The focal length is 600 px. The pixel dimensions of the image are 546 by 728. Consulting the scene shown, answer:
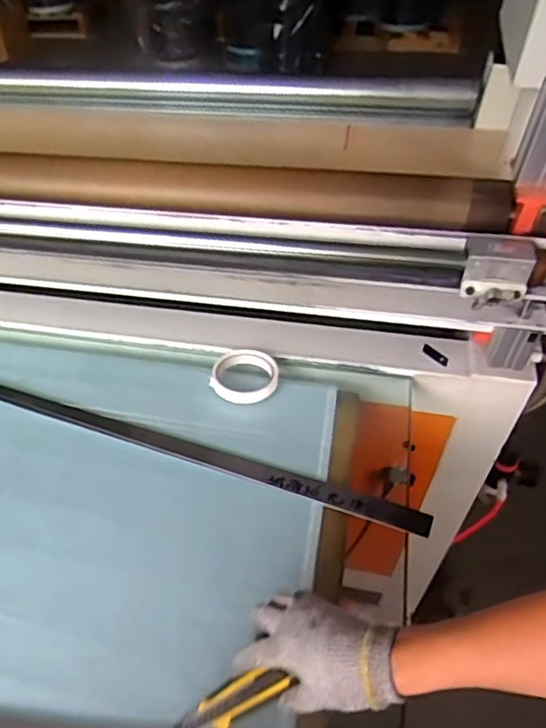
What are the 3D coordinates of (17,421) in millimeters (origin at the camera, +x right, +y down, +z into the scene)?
(-350, 81, 774)

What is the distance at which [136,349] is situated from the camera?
0.90m

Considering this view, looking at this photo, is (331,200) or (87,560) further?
(331,200)

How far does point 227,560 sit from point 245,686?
0.16m

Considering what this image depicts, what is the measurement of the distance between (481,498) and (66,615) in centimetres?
75.3

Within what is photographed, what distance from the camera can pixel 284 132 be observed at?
1288 mm

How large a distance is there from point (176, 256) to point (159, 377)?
17.1 cm

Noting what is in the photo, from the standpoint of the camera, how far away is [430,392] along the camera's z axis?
2.879 ft

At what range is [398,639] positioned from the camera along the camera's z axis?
0.46 metres

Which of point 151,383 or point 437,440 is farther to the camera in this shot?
point 437,440

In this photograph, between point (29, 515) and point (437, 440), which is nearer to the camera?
point (29, 515)

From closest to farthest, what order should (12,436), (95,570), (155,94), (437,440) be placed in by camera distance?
(95,570), (12,436), (437,440), (155,94)

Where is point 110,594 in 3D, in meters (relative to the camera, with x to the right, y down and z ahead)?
(-0.178, 0.253, 0.607)

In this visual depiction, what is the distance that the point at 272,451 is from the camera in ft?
2.80

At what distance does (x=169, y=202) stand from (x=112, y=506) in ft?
1.42

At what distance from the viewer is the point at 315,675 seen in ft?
1.49

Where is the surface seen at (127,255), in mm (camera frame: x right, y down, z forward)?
(-200, -140, 817)

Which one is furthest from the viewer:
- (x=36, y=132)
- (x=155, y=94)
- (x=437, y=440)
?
(x=36, y=132)

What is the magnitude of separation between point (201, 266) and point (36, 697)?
1.797 ft

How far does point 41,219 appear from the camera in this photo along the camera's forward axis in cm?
81.5

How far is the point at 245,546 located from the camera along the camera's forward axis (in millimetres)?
660

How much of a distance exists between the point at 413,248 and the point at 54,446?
1.663 feet

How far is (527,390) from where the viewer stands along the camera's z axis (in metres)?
0.85
